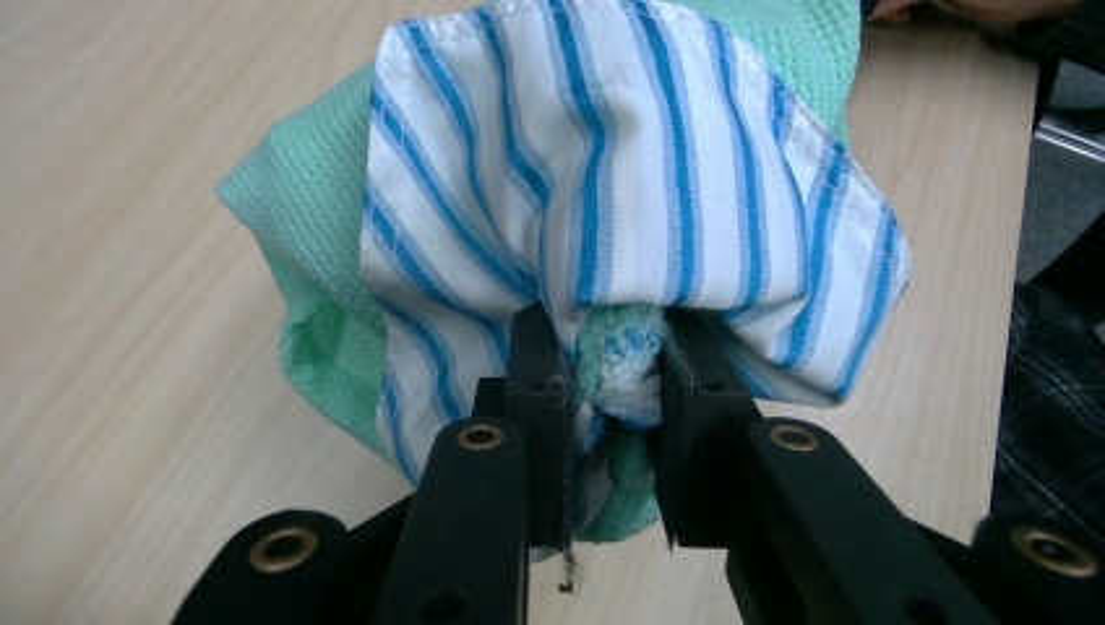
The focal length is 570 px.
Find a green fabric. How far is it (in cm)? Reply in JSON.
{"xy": [298, 175], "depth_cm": 11.1}
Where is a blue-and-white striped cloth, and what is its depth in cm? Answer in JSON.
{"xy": [608, 170], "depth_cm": 8.3}
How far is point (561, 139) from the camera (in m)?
0.090
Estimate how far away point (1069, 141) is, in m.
1.050
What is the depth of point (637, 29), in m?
0.089
